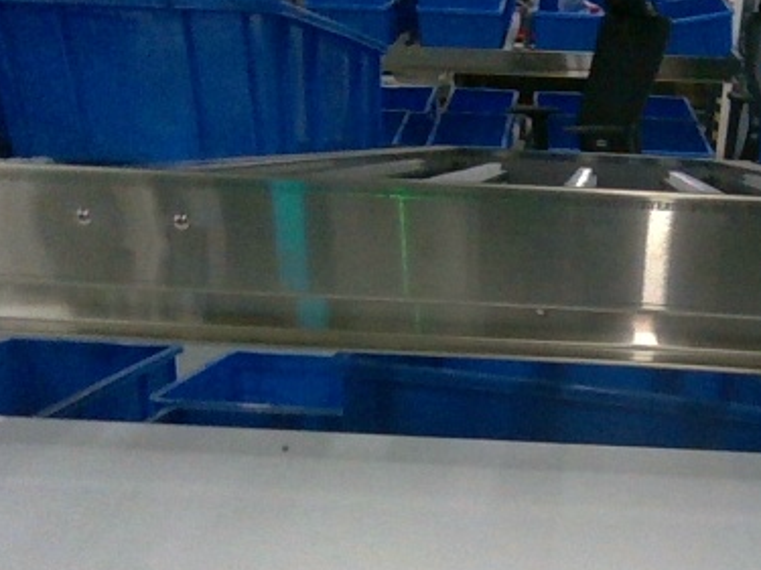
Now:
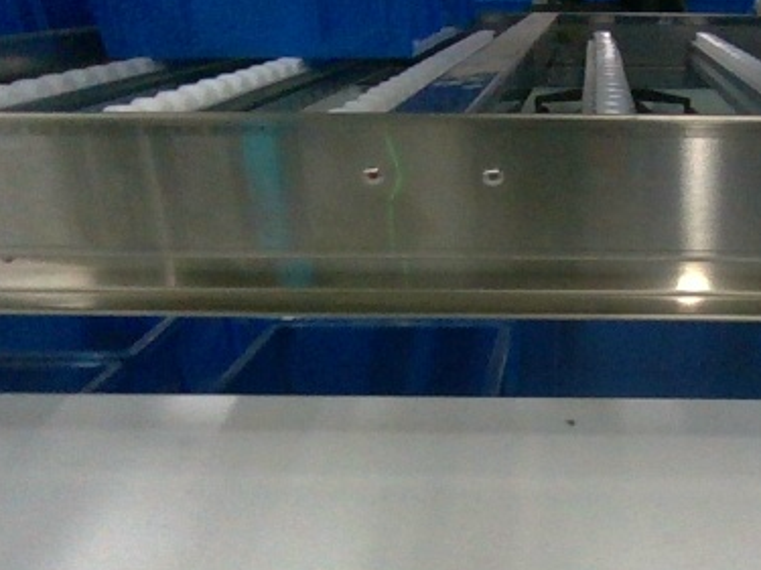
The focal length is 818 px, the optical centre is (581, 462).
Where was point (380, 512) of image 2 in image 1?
[75, 509]
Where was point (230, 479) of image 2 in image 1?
out of view
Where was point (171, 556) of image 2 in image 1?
out of view
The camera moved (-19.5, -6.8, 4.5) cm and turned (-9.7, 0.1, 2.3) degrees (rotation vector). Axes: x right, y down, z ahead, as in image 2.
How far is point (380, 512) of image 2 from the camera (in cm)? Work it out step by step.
Same point in image 1: (75, 509)
Lens distortion: small
Without the rotation = (75, 509) rotated by (9.7, -0.1, -2.3) degrees = (71, 391)
Disparity in x = 71 − 380 = -309 px
Pixels from centre = 71 − 581 = -510 px
Depth = (focal length × move right − pixels from centre × move ahead) / disparity = (818 × (-19.5) − (-510) × 4.5) / (-309) = (-15951 − (-2295)) / (-309) = -13656 / (-309) = 44.2 cm
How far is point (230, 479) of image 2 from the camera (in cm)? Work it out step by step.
Same point in image 1: out of view, so can't triangulate
Estimated depth ≈ 45.2 cm
